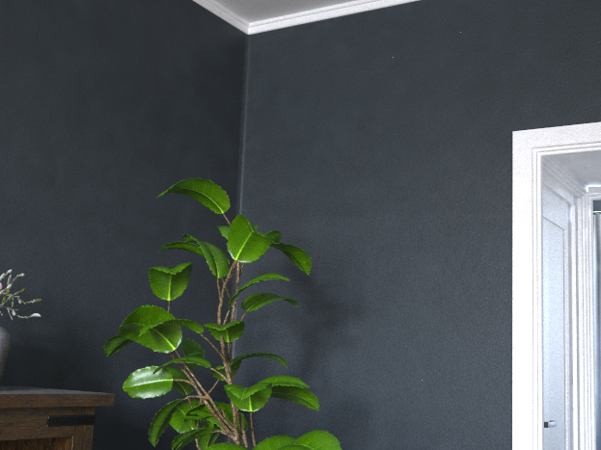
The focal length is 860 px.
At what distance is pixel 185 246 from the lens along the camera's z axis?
115 inches

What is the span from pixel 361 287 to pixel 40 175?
4.89 feet

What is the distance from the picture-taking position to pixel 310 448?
238 centimetres

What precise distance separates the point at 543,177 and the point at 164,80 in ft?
5.61

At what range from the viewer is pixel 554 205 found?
3979 millimetres

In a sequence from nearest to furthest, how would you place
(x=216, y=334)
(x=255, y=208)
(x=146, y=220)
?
(x=216, y=334)
(x=146, y=220)
(x=255, y=208)

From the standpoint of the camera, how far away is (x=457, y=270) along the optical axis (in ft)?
11.8

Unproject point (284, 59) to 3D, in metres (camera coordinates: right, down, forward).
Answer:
(-0.08, -0.82, 4.23)

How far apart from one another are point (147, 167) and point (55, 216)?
581 mm

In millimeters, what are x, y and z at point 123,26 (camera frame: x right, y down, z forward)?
(-738, -830, 3545)

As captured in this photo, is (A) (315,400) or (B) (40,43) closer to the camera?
(A) (315,400)

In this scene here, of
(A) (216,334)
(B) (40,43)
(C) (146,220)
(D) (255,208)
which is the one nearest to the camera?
(A) (216,334)

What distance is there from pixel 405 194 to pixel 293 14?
111cm

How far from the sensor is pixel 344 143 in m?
3.98

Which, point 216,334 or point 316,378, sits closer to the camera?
point 216,334

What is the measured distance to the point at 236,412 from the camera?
278 cm

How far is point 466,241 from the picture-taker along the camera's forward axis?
11.8ft

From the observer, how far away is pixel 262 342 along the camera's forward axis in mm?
4028

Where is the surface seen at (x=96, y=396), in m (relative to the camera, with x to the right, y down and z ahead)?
(-0.64, 0.54, 2.64)

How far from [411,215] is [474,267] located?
367 mm

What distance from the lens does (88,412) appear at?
267 centimetres

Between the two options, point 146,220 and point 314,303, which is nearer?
point 146,220

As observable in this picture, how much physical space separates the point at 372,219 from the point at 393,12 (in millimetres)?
969
